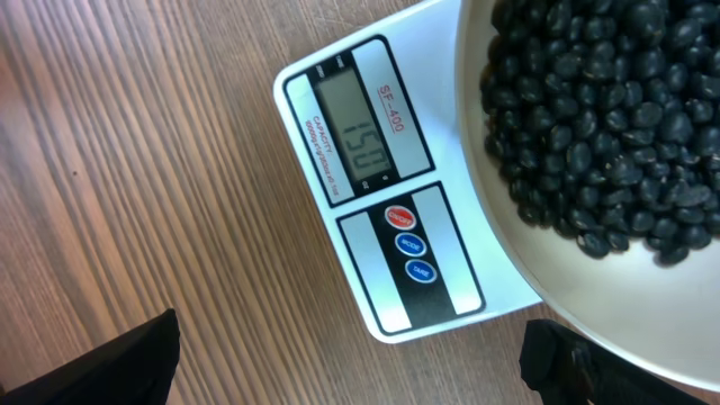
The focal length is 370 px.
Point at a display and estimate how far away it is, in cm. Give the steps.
Position in the image: (349, 114)
Edges: (333, 77), (372, 175)
Apparent size = sqrt((372 - 333)^2 + (175 - 77)^2) = 105 px
Actual size: about 5.0 cm
Depth = focal length * actual size / apparent size = 370 * 5.0 / 105 = 17.6 cm
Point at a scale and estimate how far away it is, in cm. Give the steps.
Position in the image: (366, 95)
Edges: (363, 29), (441, 330)
Apparent size = sqrt((441 - 363)^2 + (330 - 29)^2) = 311 px
Actual size: about 15.1 cm
Depth = focal length * actual size / apparent size = 370 * 15.1 / 311 = 18.0 cm
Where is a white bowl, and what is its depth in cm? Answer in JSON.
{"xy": [641, 305], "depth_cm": 12.4}
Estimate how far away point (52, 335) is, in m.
0.230
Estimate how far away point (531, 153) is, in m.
0.137
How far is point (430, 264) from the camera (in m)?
0.178
